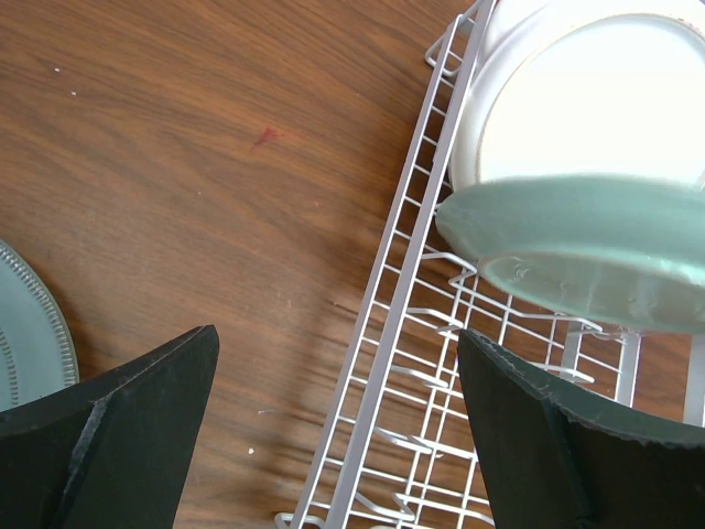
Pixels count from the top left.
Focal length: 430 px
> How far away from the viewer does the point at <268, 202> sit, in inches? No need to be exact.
About 12 in.
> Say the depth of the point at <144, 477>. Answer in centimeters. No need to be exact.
The camera is 10 cm from the point at <144, 477>.
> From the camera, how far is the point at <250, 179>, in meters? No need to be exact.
Its depth is about 0.31 m.
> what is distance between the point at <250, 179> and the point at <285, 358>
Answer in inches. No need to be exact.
Roughly 5 in in a straight line.
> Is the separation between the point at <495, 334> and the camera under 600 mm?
yes
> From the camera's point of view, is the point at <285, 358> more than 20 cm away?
yes
